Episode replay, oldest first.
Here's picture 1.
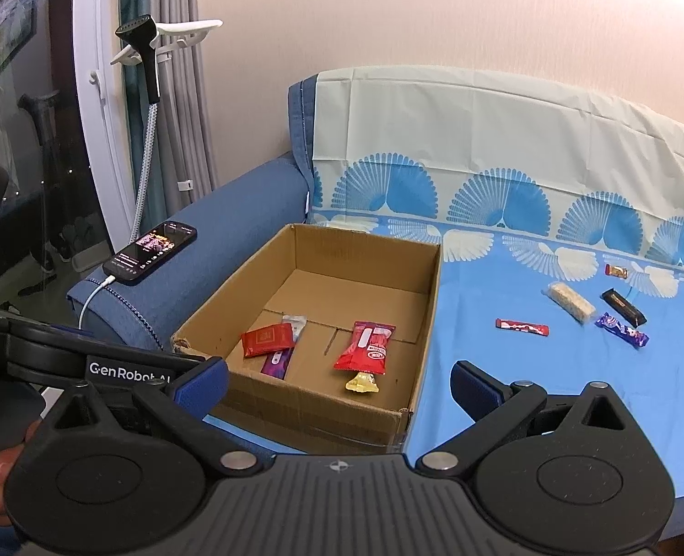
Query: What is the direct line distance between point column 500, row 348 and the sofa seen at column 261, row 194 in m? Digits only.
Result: 0.565
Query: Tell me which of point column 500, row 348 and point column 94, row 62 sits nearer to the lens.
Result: point column 500, row 348
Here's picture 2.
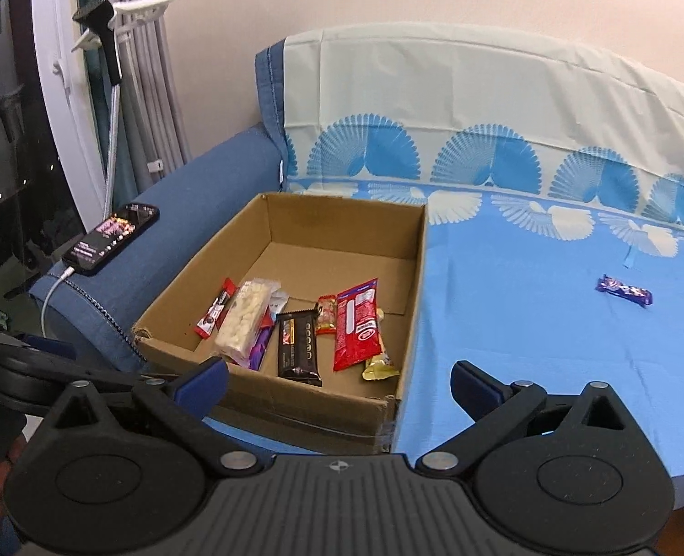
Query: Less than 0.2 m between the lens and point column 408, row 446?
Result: Nope
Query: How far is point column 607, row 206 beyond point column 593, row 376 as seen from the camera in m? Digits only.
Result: 0.300
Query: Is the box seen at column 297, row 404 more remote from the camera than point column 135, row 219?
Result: Nope
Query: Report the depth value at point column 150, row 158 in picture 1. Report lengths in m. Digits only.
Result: 0.792
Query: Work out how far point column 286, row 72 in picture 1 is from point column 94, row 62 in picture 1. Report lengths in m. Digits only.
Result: 0.690
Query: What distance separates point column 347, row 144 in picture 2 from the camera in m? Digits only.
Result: 0.770
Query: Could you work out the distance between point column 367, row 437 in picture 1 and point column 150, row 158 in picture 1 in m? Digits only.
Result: 0.875
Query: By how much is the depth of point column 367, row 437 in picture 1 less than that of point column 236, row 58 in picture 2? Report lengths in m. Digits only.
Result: 0.550
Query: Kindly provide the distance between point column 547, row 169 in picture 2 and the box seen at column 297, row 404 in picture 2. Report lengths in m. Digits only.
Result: 0.758
